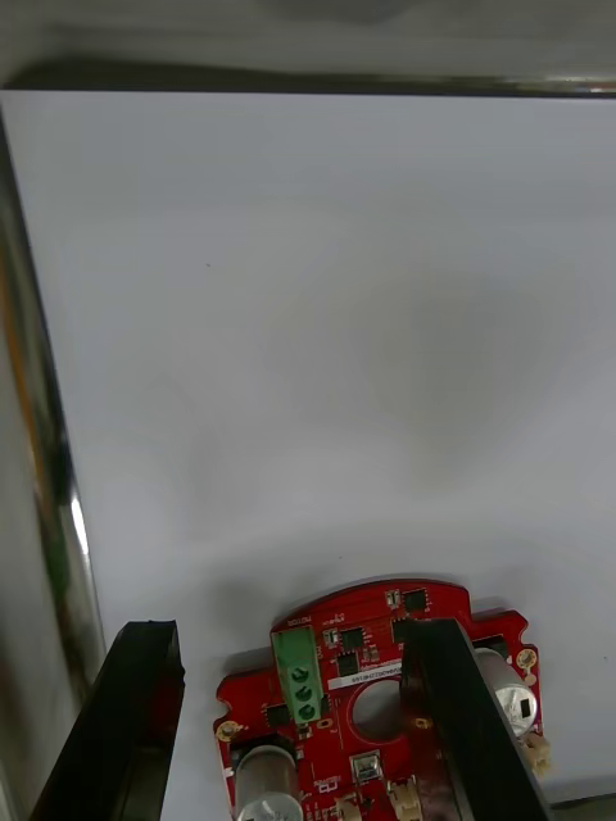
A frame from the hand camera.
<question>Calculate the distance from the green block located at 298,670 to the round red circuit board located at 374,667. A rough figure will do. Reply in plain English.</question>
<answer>It comes to 25 mm.</answer>
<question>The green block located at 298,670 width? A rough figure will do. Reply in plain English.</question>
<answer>It measures about 10 mm.</answer>
